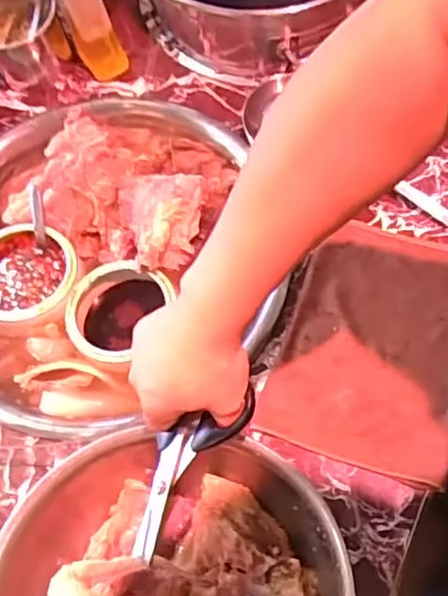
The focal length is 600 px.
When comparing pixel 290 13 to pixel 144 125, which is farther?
pixel 144 125

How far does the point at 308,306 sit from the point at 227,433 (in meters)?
0.261

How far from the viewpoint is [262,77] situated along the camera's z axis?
33.42 inches

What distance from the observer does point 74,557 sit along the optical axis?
0.599 metres

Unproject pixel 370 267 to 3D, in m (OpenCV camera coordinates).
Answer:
(0.174, -0.032, 0.703)

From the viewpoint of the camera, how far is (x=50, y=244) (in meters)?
0.780

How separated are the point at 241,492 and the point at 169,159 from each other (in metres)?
0.427

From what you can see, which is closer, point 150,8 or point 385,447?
point 385,447

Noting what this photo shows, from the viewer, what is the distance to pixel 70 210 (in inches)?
30.26

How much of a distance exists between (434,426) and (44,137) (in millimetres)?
594

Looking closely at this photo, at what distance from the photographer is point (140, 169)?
801 millimetres

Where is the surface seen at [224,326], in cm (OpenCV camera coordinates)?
(0.3, 2.2, 42.2)

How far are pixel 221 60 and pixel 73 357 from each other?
43.7cm

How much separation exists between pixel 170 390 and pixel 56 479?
0.576ft

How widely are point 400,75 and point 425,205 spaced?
0.436 meters

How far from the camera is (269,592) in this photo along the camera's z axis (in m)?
0.515

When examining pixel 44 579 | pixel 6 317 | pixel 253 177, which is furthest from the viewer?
pixel 6 317

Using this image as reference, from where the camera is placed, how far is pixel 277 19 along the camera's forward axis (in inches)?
29.91

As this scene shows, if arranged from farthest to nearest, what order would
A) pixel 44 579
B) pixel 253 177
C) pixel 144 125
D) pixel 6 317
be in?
pixel 144 125 → pixel 6 317 → pixel 44 579 → pixel 253 177

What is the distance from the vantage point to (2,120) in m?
0.874

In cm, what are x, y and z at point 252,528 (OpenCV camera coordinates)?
(2.8, 22.3, 55.2)

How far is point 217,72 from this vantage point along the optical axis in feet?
2.823

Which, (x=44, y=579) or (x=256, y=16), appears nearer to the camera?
(x=44, y=579)
